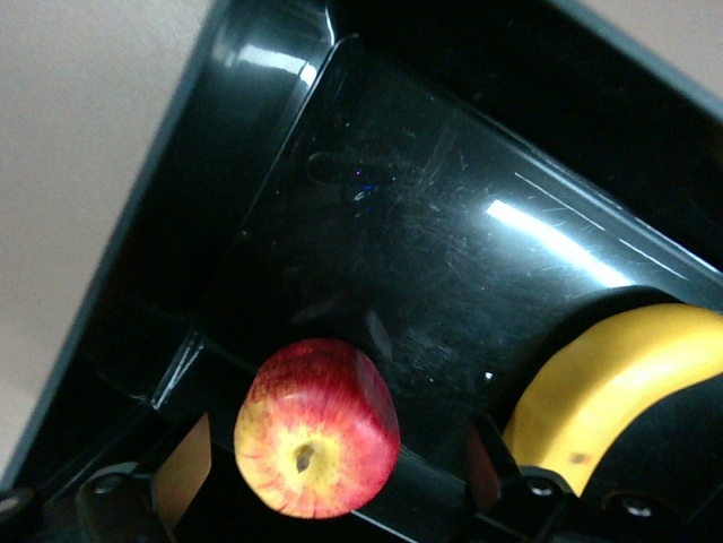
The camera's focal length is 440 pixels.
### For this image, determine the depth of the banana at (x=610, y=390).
190 mm

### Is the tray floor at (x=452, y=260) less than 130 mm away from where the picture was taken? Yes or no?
No

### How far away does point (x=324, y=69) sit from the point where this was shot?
197 mm

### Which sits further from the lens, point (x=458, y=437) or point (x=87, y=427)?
Point (x=458, y=437)

